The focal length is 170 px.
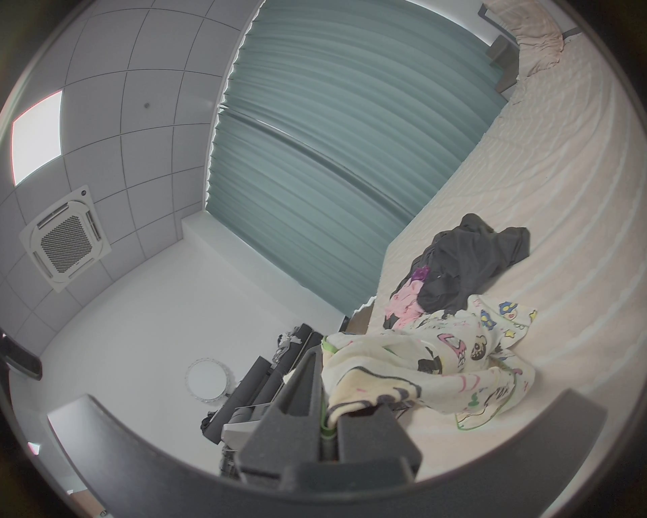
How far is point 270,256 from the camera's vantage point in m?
2.398

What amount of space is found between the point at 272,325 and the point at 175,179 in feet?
7.509

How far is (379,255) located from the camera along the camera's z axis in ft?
5.732

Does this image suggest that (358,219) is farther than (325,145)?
Yes

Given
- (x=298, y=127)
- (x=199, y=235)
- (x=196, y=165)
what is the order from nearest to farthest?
(x=298, y=127)
(x=196, y=165)
(x=199, y=235)

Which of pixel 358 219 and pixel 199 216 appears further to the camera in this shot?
pixel 199 216

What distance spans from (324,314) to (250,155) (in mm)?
2165

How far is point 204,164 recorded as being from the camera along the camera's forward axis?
6.392 ft

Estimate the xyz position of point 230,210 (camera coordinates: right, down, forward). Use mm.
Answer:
(-1311, -699, 2259)

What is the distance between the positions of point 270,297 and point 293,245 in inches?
28.23

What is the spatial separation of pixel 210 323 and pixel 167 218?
157.4cm

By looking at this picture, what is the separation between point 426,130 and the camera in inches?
39.94

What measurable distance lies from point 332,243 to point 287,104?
1479 millimetres

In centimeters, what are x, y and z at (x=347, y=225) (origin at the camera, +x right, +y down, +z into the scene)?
(24.2, -34.3, 171.8)

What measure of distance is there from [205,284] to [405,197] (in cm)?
260.9

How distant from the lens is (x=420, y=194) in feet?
4.232

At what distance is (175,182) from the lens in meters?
1.701

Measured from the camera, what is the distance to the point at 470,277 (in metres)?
0.317

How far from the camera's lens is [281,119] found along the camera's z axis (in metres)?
1.374

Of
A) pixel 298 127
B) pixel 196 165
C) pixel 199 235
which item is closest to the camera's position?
pixel 298 127

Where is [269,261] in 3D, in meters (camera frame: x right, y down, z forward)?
(-0.772, 0.030, 2.436)

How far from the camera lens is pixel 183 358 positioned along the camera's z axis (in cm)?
145.9

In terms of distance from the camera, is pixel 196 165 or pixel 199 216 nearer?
pixel 196 165
